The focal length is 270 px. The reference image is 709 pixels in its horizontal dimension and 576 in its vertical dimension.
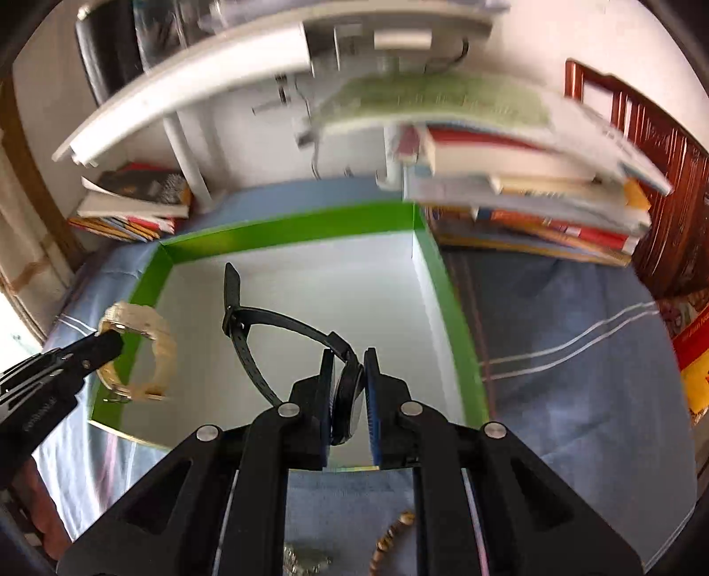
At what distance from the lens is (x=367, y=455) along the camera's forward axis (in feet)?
0.549

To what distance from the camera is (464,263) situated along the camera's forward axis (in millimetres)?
261

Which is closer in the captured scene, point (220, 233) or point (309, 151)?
point (220, 233)

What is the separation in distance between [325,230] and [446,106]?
0.154 metres

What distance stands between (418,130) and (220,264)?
24.2 centimetres

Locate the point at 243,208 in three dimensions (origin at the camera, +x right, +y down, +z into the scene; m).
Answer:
(-0.184, -0.137, 0.429)

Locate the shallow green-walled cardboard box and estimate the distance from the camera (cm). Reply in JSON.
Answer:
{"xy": [284, 235], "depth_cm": 25.3}

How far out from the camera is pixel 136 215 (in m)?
0.346

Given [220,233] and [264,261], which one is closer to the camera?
[220,233]

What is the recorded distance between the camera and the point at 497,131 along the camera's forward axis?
134mm

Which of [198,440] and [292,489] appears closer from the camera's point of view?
[198,440]

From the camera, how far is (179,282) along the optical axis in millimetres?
269

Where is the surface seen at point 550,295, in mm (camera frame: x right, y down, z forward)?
(200, 8, 219)

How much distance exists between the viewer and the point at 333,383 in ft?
0.333

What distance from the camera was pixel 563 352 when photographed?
0.183 metres

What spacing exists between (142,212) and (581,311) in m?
0.617

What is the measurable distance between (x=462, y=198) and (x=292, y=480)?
0.267 m

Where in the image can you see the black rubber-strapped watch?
(348, 390)

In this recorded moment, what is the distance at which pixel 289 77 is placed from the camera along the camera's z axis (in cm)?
32.0
